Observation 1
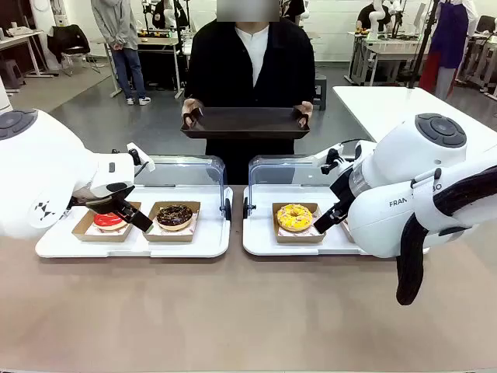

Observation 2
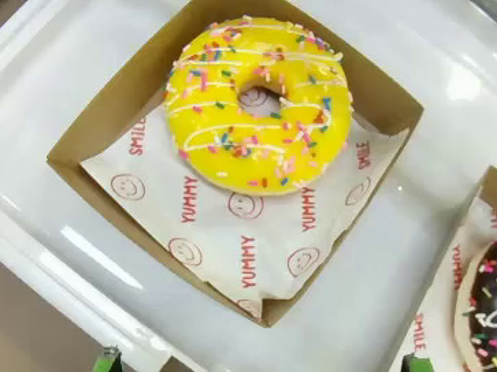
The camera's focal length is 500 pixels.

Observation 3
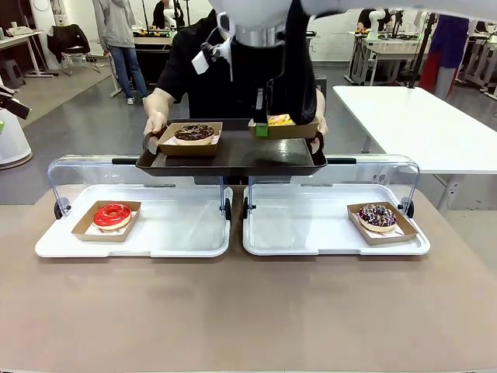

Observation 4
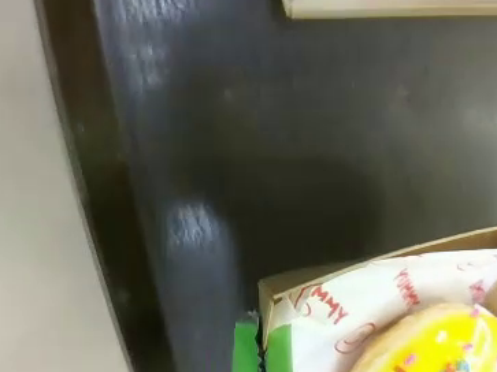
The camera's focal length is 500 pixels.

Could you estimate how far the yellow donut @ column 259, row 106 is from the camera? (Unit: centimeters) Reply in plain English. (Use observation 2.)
About 25.8 cm from the camera.

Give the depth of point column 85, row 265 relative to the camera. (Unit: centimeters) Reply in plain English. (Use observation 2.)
Roughly 23.5 cm.

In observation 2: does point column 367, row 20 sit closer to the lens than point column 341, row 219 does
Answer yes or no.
no

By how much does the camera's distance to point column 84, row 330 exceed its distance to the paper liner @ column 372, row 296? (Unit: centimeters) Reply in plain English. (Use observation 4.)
I'd say 31.9 cm.

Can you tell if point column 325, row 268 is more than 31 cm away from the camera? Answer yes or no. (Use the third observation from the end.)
no

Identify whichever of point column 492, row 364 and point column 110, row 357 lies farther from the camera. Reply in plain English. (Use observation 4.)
I'd go with point column 110, row 357.

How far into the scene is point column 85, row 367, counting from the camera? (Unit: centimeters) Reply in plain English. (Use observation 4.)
I'd estimate 49.3 cm.

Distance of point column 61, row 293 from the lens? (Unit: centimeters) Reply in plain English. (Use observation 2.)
Estimated at 21.3 cm.

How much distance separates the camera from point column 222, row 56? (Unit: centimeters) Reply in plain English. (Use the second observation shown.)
Roughly 23.7 cm from the viewpoint.

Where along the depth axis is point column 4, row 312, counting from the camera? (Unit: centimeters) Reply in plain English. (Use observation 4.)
The camera is 46.0 cm from point column 4, row 312.

